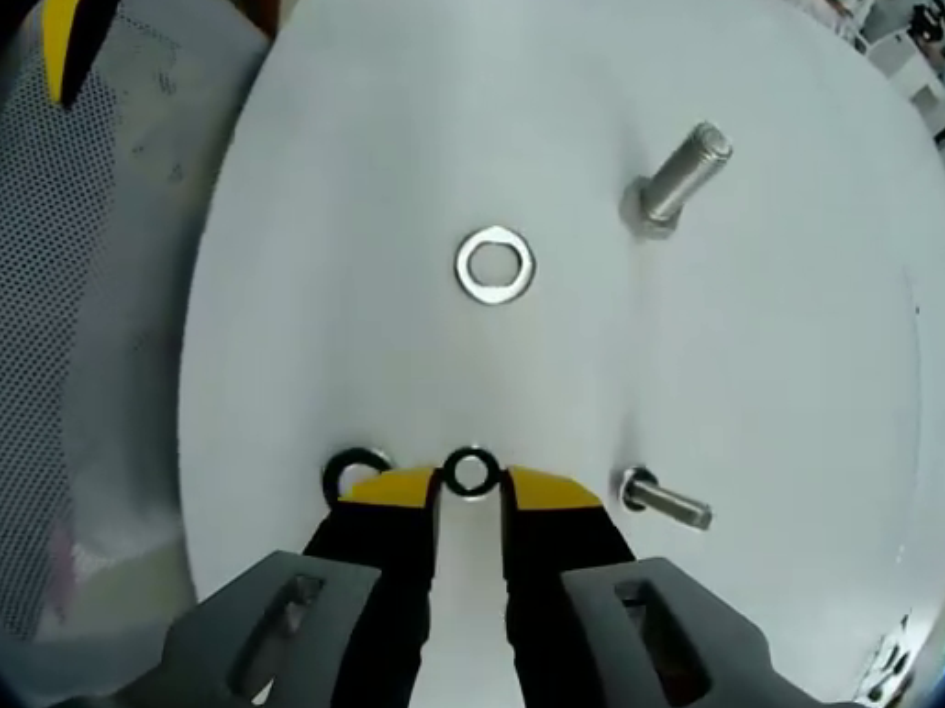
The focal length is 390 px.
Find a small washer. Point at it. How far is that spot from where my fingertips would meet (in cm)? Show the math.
Where the fingertips would meet: at (466, 478), depth ≈ 12.5 cm
Small washer: at (496, 235), depth ≈ 17.4 cm
Forward = object depth - fingertip depth = 17.4 - 12.5 = 4.9 cm
Right of the fingertips ≈ 1.5 cm
Down from the fingertips ≈ -9.1 cm
Distance = sqrt(forward^2 + right^2 + down^2) = sqrt(4.9^2 + 1.5^2 + (-9.1)^2) = 10.4 cm
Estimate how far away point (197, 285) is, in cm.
17.0
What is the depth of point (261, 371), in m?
0.160
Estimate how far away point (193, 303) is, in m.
0.168
